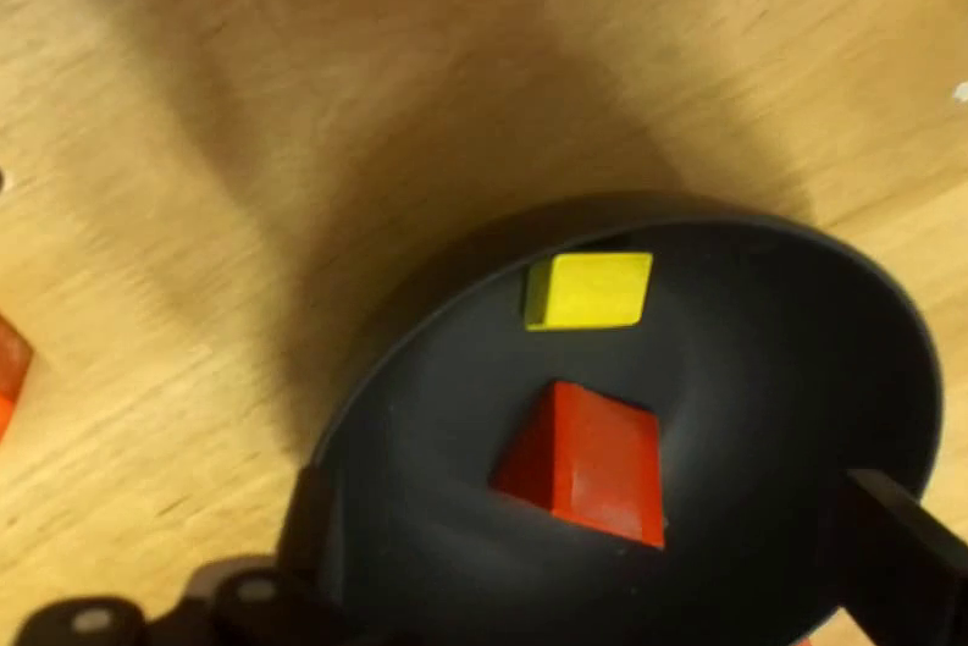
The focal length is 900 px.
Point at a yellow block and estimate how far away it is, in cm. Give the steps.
Position in the image: (587, 287)
Edge pixels: (525, 291), (646, 291)
Apparent size = 646 - 525 = 121 px
True size ~ 3.3 cm
Depth = focal length * true size / apparent size = 900 * 3.3 / 121 = 24.5 cm
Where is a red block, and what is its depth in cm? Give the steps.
Position in the image: (581, 460)
Edge pixels: (520, 433), (660, 486)
Apparent size = sqrt((660 - 520)**2 + (486 - 433)**2) = 150 px
True size ~ 4.6 cm
Depth = focal length * true size / apparent size = 900 * 4.6 / 150 = 27.6 cm
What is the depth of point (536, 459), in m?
0.272
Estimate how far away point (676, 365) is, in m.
0.281
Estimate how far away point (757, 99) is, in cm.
24.3
